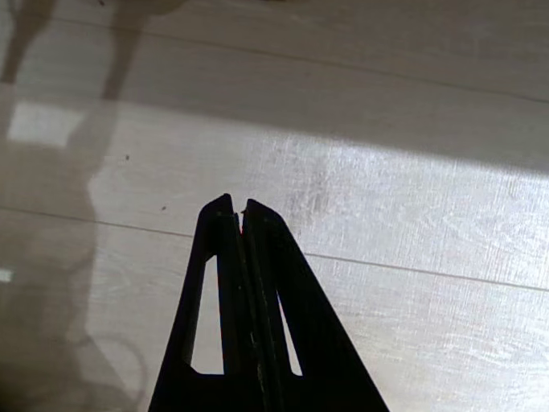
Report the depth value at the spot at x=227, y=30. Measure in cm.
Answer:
around 53.5 centimetres
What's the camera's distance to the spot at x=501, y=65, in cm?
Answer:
around 58.9 centimetres
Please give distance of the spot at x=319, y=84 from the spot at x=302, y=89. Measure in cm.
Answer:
around 1.8 centimetres
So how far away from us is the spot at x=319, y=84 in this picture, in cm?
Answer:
around 55.5 centimetres
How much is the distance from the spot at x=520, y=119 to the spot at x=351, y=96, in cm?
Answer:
around 18.4 centimetres
